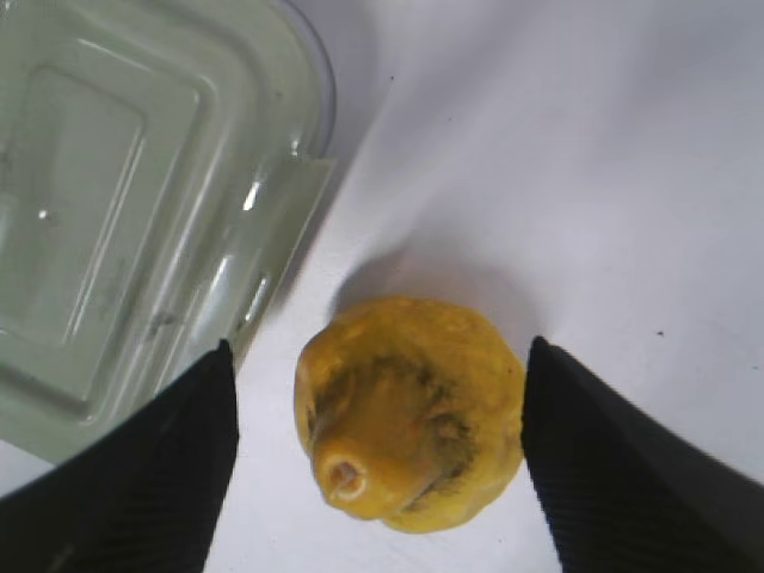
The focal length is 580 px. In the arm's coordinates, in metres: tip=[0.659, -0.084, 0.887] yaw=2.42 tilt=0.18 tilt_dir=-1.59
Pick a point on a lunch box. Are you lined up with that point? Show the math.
Lunch box: pixel (133, 203)
Spot straight below the gripper: (404, 260)
Error right in the picture ≈ -0.098 m
Error up in the picture ≈ 0.019 m
Picture right, in the arm's axes = (cos(yaw), sin(yaw)) = (cos(2.42), sin(2.42)) = (-0.751, 0.661)
Picture up, in the arm's axes = (-sin(yaw), cos(yaw)) = (-0.661, -0.751)
Move = error right × picture right + error up × picture up = -0.098 × (-0.751, 0.661) + 0.019 × (-0.661, -0.751) = (0.061, -0.079) m
New position = tip + move = (0.659, -0.084) + (0.061, -0.079) = (0.720, -0.163) m
Length of the move = √(0.061² + (-0.079)²) = 0.100 m
Lined up (within 0.02 m)? 0.100 ≥ 0.02, so no
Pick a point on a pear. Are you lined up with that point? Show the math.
Pear: pixel (412, 413)
Spot straight below the gripper: (404, 260)
Error right in the picture ≈ 0.005 m
Error up in the picture ≈ -0.026 m
Picture right, in the arm's axes = (cos(yaw), sin(yaw)) = (cos(2.42), sin(2.42)) = (-0.751, 0.661)
Picture up, in the arm's axes = (-sin(yaw), cos(yaw)) = (-0.661, -0.751)
Move = error right × picture right + error up × picture up = 0.005 × (-0.751, 0.661) + (-0.026) × (-0.661, -0.751) = (0.013, 0.023) m
New position = tip + move = (0.659, -0.084) + (0.013, 0.023) = (0.672, -0.061) m
Length of the move = √(0.013² + 0.023²) = 0.026 m
Lined up (within 0.02 m)? 0.026 ≥ 0.02, so no
